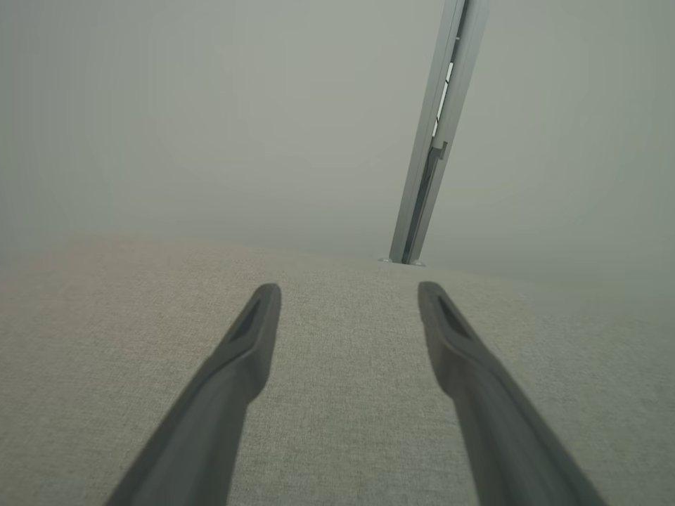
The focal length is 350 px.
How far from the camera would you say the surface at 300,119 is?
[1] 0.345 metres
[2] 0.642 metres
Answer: 2
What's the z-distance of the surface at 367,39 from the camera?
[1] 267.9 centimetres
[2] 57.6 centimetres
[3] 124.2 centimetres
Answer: 2
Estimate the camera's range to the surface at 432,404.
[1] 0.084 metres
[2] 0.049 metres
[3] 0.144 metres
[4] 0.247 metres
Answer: 4
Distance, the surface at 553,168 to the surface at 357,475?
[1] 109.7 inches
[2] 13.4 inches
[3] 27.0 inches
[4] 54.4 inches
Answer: 3
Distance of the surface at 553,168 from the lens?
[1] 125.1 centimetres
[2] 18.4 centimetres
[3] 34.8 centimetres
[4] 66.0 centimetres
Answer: 4
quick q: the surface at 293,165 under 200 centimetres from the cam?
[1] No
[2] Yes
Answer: 2
